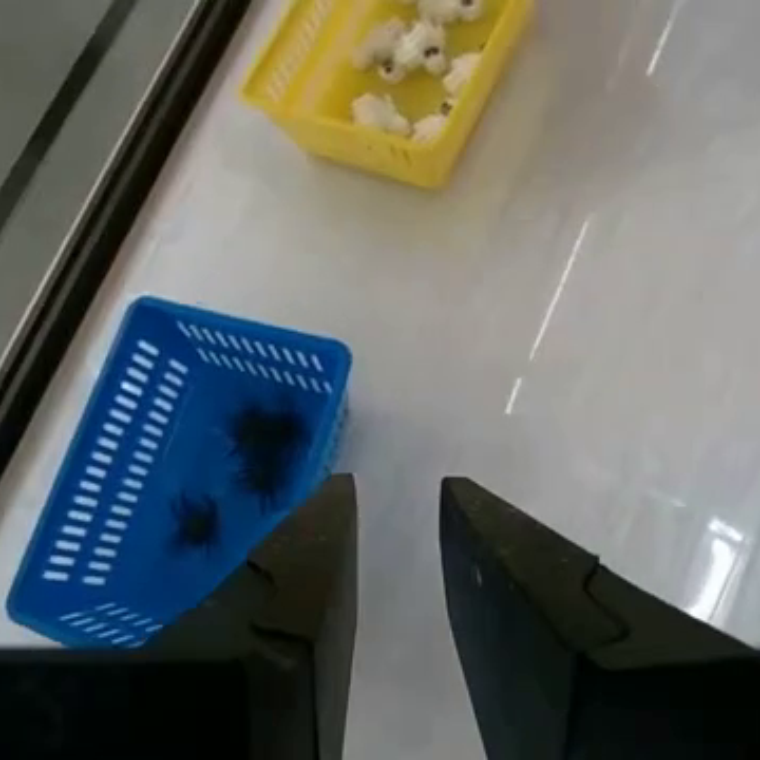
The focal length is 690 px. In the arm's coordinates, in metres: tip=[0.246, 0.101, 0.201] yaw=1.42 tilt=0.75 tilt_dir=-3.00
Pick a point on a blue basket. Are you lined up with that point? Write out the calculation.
Blue basket: pixel (112, 577)
Spot straight below the gripper: (485, 593)
Offset right in the picture ~ -0.179 m
Offset up in the picture ~ 0.009 m
Picture right, in the arm's axes = (cos(yaw), sin(yaw)) = (cos(1.42), sin(1.42)) = (0.150, 0.989)
Picture up, in the arm's axes = (-sin(yaw), cos(yaw)) = (-0.989, 0.150)
Move = offset right * picture right + offset up * picture up = -0.179 * (0.150, 0.989) + 0.009 * (-0.989, 0.150) = (-0.036, -0.176) m
New position = tip + move = (0.246, 0.101) + (-0.036, -0.176) = (0.210, -0.075) m
Distance to move = sqrt((-0.036)**2 + (-0.176)**2) = 0.180 m
Lined up (within 0.02 m)? 0.180 >= 0.02, so no
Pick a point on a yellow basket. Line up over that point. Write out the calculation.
Yellow basket: pixel (305, 83)
Spot straight below the gripper: (485, 593)
Offset right in the picture ~ -0.075 m
Offset up in the picture ~ 0.267 m
Picture right, in the arm's axes = (cos(yaw), sin(yaw)) = (cos(1.42), sin(1.42)) = (0.150, 0.989)
Picture up, in the arm's axes = (-sin(yaw), cos(yaw)) = (-0.989, 0.150)
Move = offset right * picture right + offset up * picture up = -0.075 * (0.150, 0.989) + 0.267 * (-0.989, 0.150) = (-0.275, -0.034) m
New position = tip + move = (0.246, 0.101) + (-0.275, -0.034) = (-0.029, 0.067) m
Distance to move = sqrt((-0.275)**2 + (-0.034)**2) = 0.277 m
Lined up already (within 0.02 m)? 0.277 >= 0.02, so no
